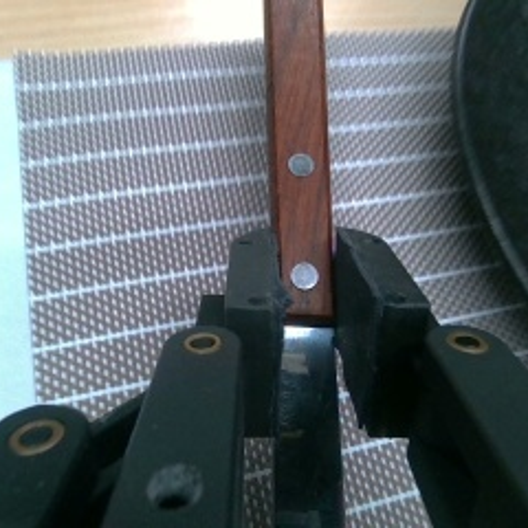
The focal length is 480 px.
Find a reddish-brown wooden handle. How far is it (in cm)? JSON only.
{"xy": [295, 49], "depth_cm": 11.3}
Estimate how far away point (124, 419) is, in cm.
7.0
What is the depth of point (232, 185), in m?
0.14
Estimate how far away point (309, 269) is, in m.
0.09
